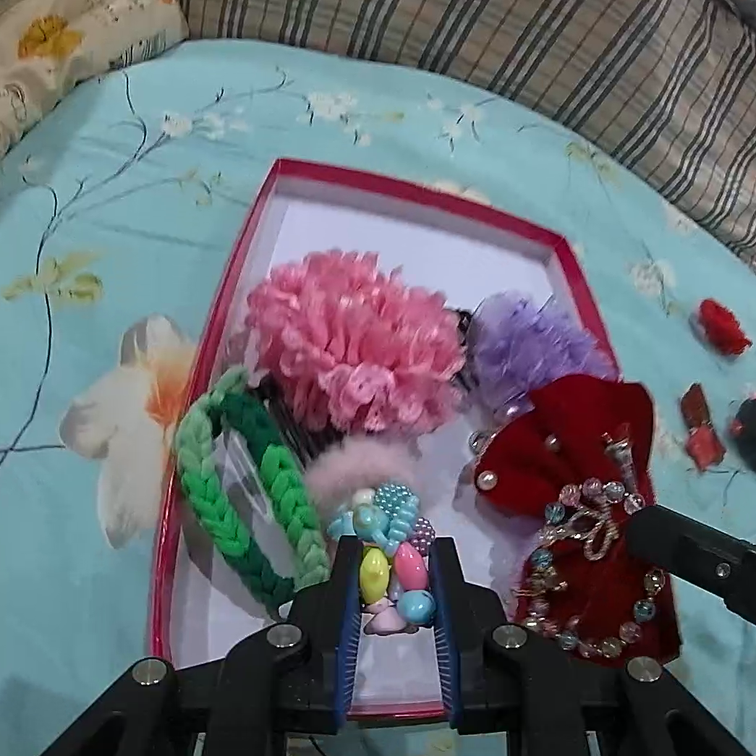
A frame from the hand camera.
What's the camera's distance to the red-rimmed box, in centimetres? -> The depth is 28.3 centimeters.
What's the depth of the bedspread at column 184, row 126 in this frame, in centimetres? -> 25.6 centimeters, roughly.
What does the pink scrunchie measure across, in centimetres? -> The pink scrunchie: about 7.9 centimeters.
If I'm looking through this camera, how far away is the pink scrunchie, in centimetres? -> 16.2 centimeters, roughly.
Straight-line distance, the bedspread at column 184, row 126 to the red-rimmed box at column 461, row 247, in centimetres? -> It's about 23.7 centimeters.
